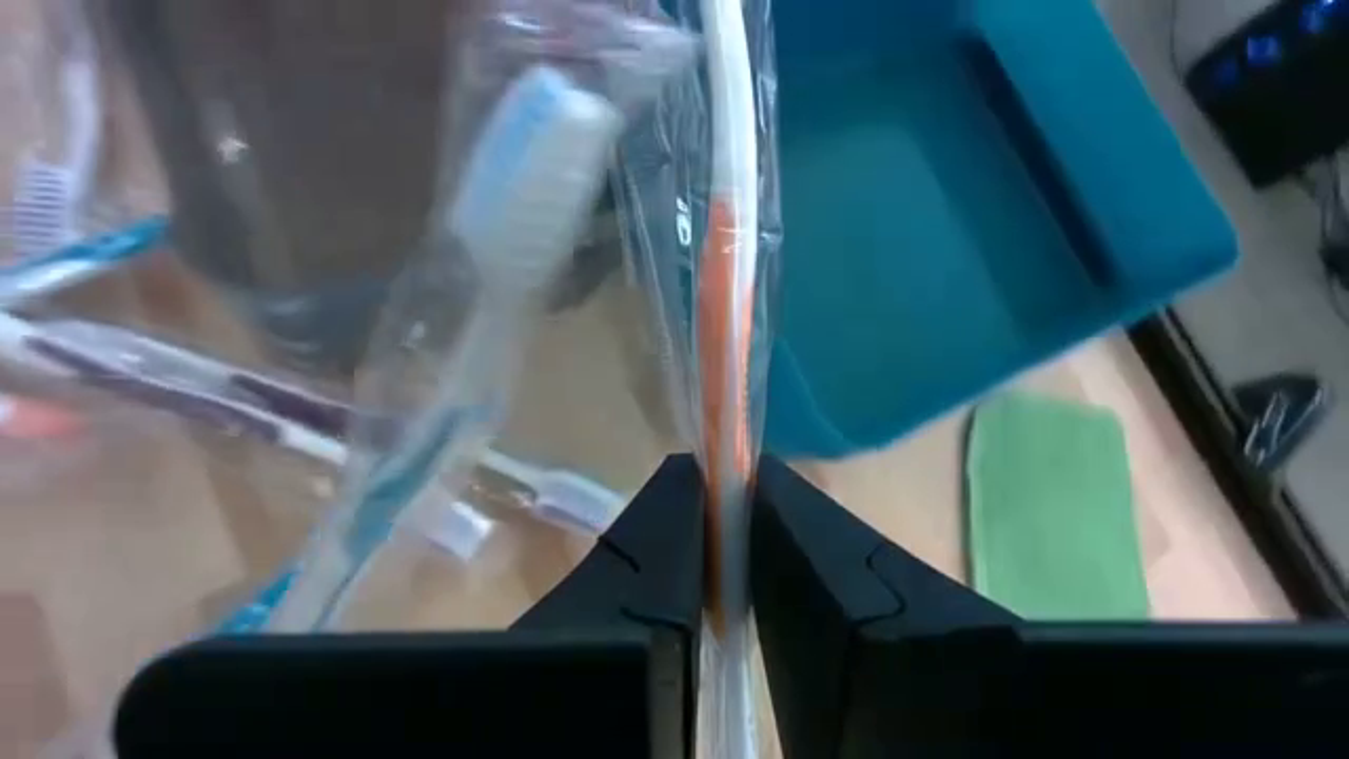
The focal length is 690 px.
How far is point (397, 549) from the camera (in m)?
0.20
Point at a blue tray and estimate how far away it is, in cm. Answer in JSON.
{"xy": [1004, 220], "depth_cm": 35.2}
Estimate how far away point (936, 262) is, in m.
0.33
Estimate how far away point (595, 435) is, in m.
0.24
